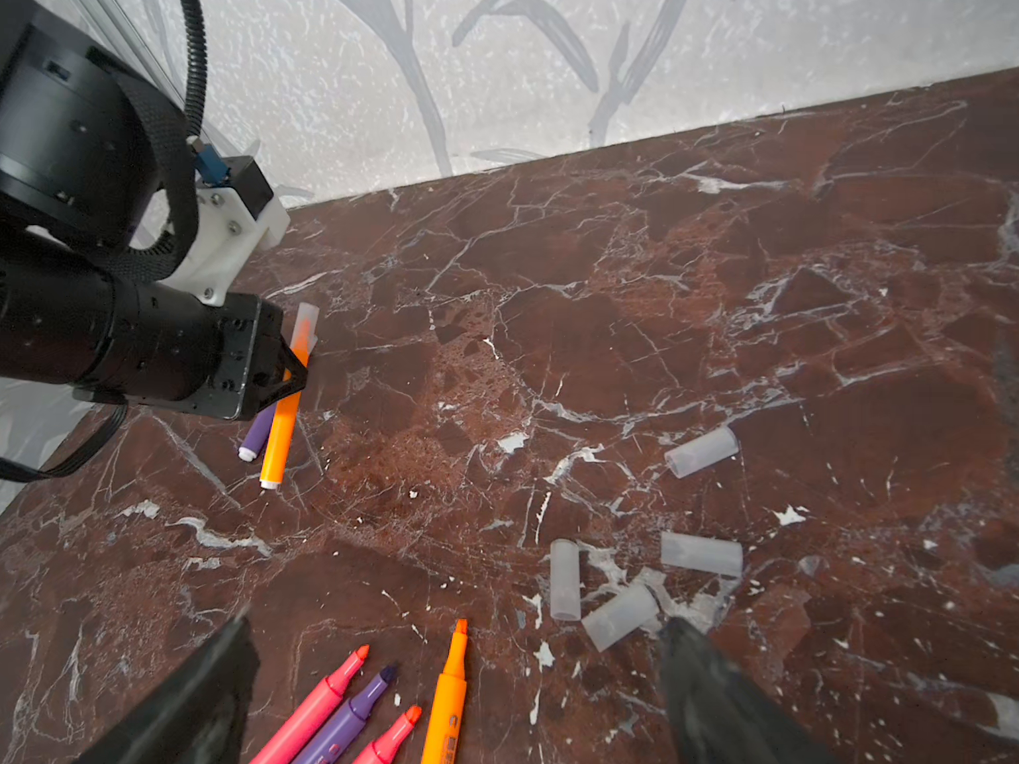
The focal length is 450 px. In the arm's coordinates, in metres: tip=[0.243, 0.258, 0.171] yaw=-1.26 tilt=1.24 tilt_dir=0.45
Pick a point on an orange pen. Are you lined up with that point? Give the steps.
Orange pen: pixel (450, 688)
Spot straight below the gripper: (581, 741)
Error right in the image ≈ -0.059 m
Error up in the image ≈ 0.020 m
Image right, in the arm's axes = (cos(yaw), sin(yaw)) = (cos(-1.26), sin(-1.26)) = (0.306, -0.952)
Image up, in the arm's axes = (-sin(yaw), cos(yaw)) = (0.952, 0.306)
Move = error right * image right + error up * image up = -0.059 * (0.306, -0.952) + 0.020 * (0.952, 0.306) = (0.001, 0.062) m
Goal = tip + move = (0.243, 0.258) + (0.001, 0.062) = (0.244, 0.320) m
Distance to move = sqrt(0.001^2 + 0.062^2) = 0.062 m
Lined up (within 0.02 m)? 0.062 >= 0.02, so no
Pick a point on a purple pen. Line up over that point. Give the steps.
Purple pen: pixel (344, 724)
Spot straight below the gripper: (581, 741)
Error right in the image ≈ -0.116 m
Error up in the image ≈ 0.008 m
Image right, in the arm's axes = (cos(yaw), sin(yaw)) = (cos(-1.26), sin(-1.26)) = (0.306, -0.952)
Image up, in the arm's axes = (-sin(yaw), cos(yaw)) = (0.952, 0.306)
Move = error right * image right + error up * image up = -0.116 * (0.306, -0.952) + 0.008 * (0.952, 0.306) = (-0.028, 0.113) m
Goal = tip + move = (0.243, 0.258) + (-0.028, 0.113) = (0.215, 0.371) m
Distance to move = sqrt((-0.028)^2 + 0.113^2) = 0.116 m
Lined up before the move (within 0.02 m)? 0.116 >= 0.02, so no
